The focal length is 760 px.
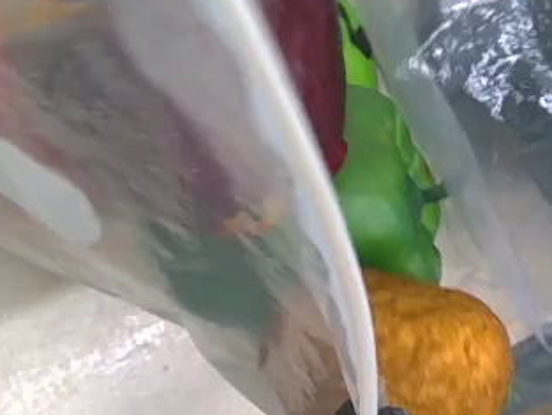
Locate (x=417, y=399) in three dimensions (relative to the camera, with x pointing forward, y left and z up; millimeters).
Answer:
(175, -33, -46)

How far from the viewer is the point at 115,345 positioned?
0.304 metres

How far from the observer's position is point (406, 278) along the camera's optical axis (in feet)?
0.676

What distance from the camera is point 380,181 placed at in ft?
0.697

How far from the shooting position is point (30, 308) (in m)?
0.286

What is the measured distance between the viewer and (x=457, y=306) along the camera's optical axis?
186 millimetres

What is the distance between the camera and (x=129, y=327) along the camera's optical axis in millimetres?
307

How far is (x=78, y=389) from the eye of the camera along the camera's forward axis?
0.970 ft

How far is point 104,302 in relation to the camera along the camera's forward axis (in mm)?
301

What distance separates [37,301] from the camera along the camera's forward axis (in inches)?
11.32
